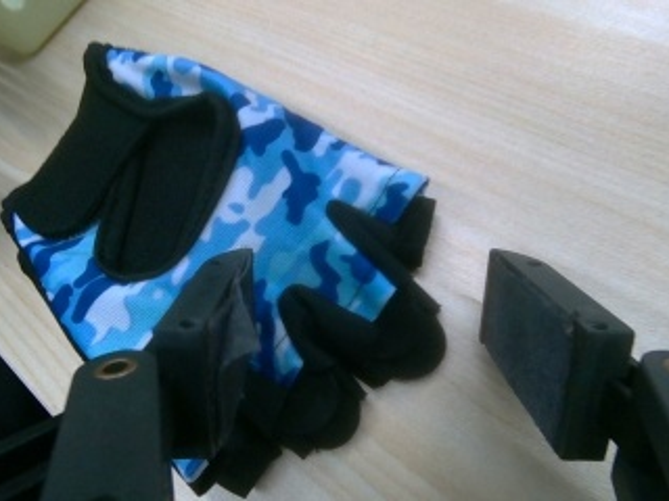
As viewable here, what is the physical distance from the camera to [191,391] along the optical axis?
0.067m

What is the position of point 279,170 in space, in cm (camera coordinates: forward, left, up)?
(13.1, 1.6, 2.3)

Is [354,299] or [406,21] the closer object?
[354,299]

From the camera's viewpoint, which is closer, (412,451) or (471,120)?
(412,451)

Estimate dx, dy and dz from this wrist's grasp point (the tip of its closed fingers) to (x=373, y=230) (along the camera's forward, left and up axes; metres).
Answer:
(0.009, -0.003, 0.012)

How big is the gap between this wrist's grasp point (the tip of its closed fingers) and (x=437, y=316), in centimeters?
2.4

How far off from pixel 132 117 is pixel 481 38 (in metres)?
0.116

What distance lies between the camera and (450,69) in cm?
14.7

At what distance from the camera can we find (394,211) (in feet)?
0.405

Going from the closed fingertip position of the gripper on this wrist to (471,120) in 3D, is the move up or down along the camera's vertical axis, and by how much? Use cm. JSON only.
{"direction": "up", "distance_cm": 4.6}

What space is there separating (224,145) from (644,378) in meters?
0.115

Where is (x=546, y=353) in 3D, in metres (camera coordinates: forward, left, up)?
(0.074, -0.034, -0.017)

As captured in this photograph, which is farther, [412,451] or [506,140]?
[506,140]

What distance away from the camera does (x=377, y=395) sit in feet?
0.379

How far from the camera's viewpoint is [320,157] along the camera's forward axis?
0.131m

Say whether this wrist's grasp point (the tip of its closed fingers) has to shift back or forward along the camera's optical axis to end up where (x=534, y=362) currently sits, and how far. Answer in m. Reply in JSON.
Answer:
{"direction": "back", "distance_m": 0.035}

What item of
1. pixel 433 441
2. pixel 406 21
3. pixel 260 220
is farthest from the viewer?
pixel 406 21

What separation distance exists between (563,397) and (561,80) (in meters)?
0.104

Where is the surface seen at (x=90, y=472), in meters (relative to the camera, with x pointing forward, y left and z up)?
(0.048, 0.026, -0.024)

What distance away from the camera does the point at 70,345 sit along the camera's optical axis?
0.465 feet

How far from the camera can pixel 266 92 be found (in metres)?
0.162

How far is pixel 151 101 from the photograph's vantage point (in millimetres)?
146

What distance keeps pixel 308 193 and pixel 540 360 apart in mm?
75

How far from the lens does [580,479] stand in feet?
0.325

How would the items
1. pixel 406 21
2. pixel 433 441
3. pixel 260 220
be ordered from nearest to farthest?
pixel 433 441 → pixel 260 220 → pixel 406 21

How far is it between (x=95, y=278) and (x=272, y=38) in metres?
0.107
